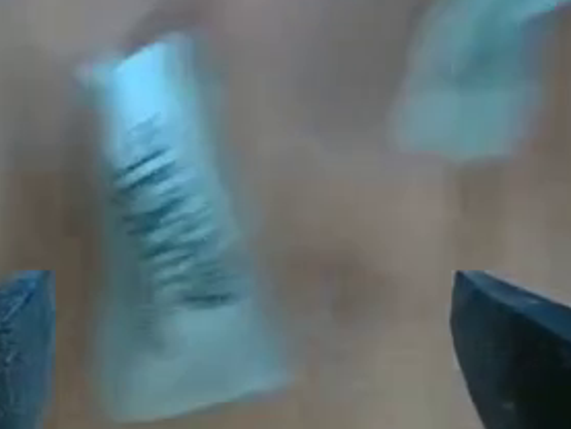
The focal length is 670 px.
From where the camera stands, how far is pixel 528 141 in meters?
0.136

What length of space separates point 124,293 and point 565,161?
8.9cm

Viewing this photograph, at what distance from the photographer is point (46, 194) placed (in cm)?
11.6

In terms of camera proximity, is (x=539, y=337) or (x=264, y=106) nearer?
(x=539, y=337)

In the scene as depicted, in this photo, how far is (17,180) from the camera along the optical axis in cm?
11.5

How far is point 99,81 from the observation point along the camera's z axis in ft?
0.387

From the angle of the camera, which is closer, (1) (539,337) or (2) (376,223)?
(1) (539,337)

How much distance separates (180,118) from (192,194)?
14 mm

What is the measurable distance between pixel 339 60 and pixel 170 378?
0.219ft

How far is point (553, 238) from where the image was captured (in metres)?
0.137

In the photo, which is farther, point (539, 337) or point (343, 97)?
point (343, 97)

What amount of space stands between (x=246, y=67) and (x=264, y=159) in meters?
0.018

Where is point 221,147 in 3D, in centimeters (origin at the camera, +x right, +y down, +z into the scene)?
(-1.2, -1.2, 12.3)

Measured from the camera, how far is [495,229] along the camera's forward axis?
134 millimetres

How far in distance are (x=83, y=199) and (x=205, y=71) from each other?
0.107ft

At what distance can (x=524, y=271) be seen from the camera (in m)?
0.136

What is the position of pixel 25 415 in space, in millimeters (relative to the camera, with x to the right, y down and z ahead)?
(-37, 28, 91)

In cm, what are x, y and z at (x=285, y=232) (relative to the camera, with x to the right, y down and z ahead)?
(0.0, 0.3, 12.6)

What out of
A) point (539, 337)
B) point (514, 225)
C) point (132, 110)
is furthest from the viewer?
point (514, 225)

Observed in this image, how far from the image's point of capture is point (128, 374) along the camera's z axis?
0.391 feet

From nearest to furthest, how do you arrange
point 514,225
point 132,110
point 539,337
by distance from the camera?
1. point 539,337
2. point 132,110
3. point 514,225

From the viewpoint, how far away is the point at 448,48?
13.2cm

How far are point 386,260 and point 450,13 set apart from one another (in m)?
0.049
